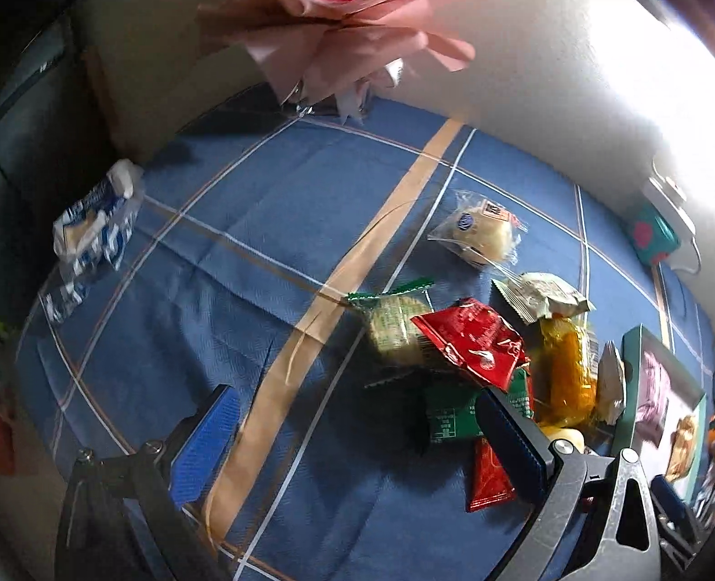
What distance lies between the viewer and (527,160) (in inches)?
13.92

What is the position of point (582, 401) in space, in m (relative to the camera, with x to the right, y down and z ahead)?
(0.171, 0.081, 0.149)

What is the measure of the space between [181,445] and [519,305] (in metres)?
0.235

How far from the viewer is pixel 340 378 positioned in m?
0.188

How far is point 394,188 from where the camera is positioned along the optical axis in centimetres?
28.6

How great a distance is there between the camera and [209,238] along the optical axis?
0.797 ft

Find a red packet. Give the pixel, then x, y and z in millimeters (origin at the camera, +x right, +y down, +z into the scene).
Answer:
(469,342), at (67, 30, 155)

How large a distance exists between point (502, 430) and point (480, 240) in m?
0.165

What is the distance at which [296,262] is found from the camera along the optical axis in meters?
0.232

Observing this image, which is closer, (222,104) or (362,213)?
(362,213)

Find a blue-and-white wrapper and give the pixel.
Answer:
(93, 226)

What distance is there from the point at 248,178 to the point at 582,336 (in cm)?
36.8

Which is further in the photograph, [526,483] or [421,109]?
[421,109]

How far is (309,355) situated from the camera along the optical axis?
195 millimetres

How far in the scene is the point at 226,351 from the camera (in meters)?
0.192

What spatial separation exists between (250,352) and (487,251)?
0.658ft

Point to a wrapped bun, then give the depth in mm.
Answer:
(477, 233), 208 mm

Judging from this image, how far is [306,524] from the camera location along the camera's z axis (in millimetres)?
136

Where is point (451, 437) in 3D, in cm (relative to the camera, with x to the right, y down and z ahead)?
(5.9, 9.0, 15.0)

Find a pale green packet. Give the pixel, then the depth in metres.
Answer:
[541, 295], 0.193 metres

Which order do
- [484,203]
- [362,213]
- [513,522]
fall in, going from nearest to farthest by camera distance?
[513,522] < [484,203] < [362,213]
